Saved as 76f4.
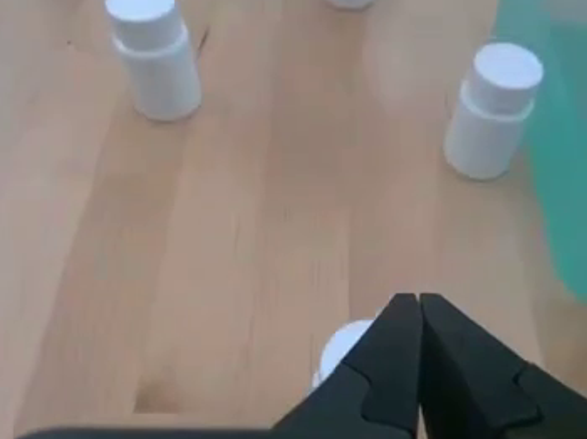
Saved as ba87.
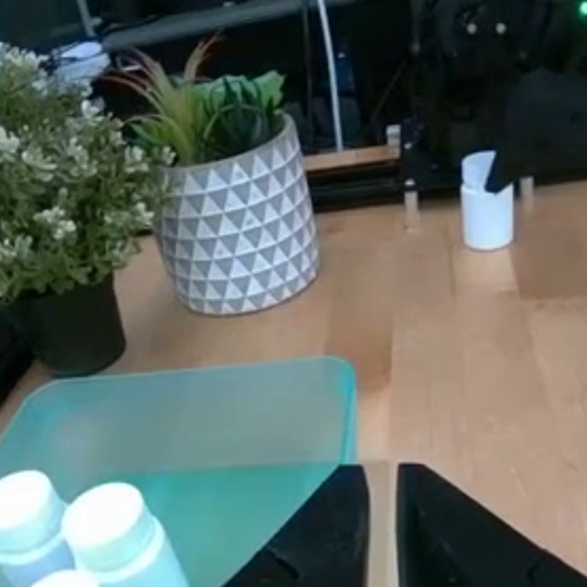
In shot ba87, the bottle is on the left.
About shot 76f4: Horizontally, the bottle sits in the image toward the right.
